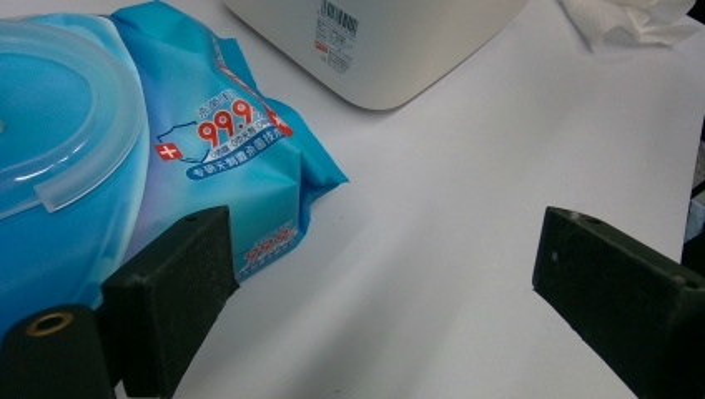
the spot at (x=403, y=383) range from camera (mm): 159
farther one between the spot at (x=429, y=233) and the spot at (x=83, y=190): spot at (x=429, y=233)
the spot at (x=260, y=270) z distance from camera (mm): 168
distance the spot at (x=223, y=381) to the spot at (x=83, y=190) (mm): 91
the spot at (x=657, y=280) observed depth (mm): 63
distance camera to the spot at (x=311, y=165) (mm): 153
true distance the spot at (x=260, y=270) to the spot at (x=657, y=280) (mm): 144
